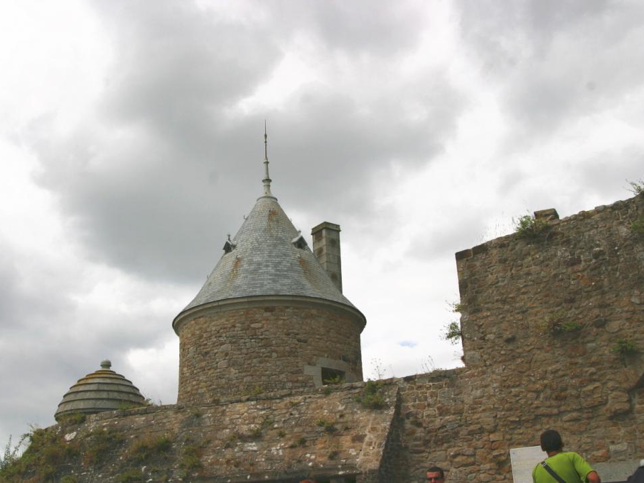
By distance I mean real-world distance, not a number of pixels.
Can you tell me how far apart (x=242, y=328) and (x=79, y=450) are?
4.32 m

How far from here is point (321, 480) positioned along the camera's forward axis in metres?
11.0

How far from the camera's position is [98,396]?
1614 centimetres

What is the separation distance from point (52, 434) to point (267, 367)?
472 centimetres

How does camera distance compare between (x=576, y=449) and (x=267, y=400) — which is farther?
(x=267, y=400)

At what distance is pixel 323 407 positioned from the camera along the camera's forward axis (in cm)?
1194

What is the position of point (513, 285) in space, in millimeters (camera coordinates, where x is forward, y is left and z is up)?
(11107, -3107, -709)

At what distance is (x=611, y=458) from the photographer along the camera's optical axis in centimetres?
946

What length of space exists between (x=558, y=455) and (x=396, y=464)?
5.68m

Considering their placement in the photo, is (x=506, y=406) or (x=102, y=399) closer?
(x=506, y=406)

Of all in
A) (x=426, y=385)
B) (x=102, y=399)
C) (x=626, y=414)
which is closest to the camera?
(x=626, y=414)

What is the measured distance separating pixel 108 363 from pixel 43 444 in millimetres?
3098

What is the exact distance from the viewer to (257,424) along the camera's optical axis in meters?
12.2

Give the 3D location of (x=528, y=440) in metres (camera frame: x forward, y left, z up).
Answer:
(10.18, -3.08, -2.96)

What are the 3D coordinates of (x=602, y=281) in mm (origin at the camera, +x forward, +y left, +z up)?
(10228, -4188, -593)

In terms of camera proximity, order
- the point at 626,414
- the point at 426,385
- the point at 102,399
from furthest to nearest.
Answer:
the point at 102,399 > the point at 426,385 > the point at 626,414

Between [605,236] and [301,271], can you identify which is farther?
[301,271]

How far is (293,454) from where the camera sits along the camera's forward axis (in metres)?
11.4

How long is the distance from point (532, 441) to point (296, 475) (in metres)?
3.75

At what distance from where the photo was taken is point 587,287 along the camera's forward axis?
10330 millimetres

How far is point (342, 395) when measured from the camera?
12.0 metres

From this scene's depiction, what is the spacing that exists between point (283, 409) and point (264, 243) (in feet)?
21.4

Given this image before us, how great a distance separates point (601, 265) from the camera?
33.8 feet
